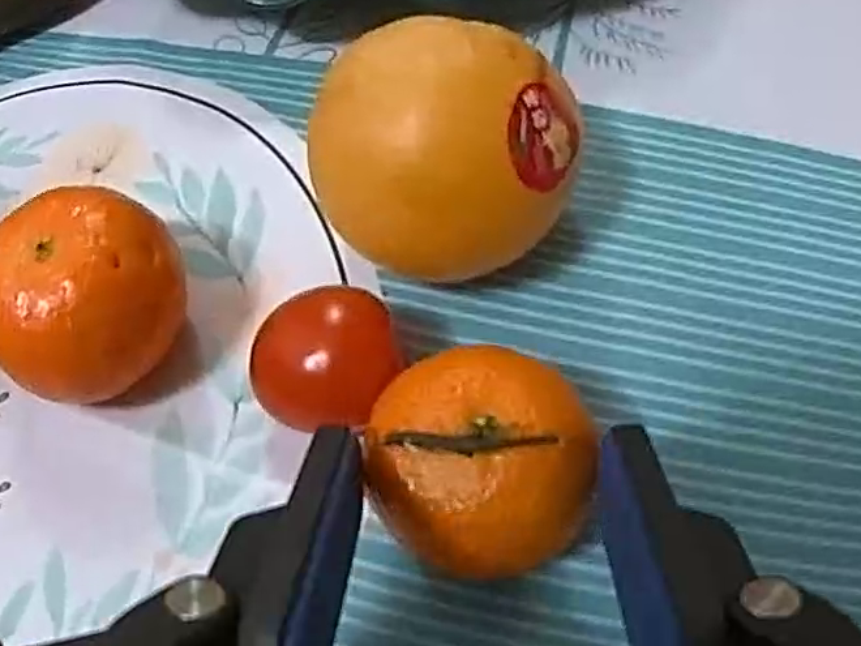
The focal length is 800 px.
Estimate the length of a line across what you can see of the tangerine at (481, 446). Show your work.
Real size ≈ 3.9 cm
Edges: (481, 345), (481, 581)
Size in pixels = 581 - 345 = 236 px
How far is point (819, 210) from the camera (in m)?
0.180
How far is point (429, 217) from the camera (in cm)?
14.3
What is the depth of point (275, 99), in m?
0.205
